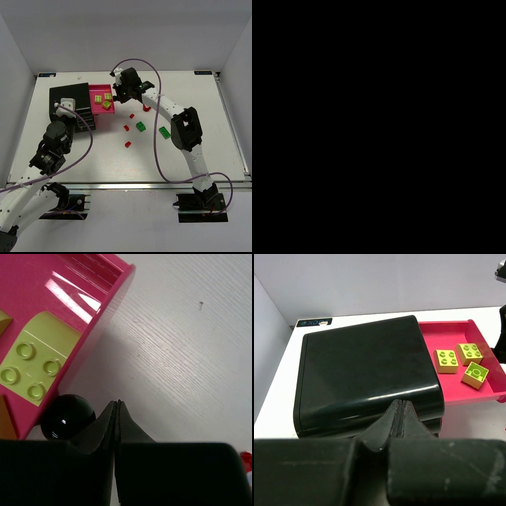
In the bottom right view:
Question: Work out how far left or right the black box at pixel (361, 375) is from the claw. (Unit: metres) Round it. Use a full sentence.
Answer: The arm's lateral step to align the jaws with the black box at pixel (361, 375) is 0.06 m to the left.

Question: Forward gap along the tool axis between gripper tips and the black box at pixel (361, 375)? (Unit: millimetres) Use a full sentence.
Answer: For the fingertips to be even with the black box at pixel (361, 375), the arm must advance 104 mm.

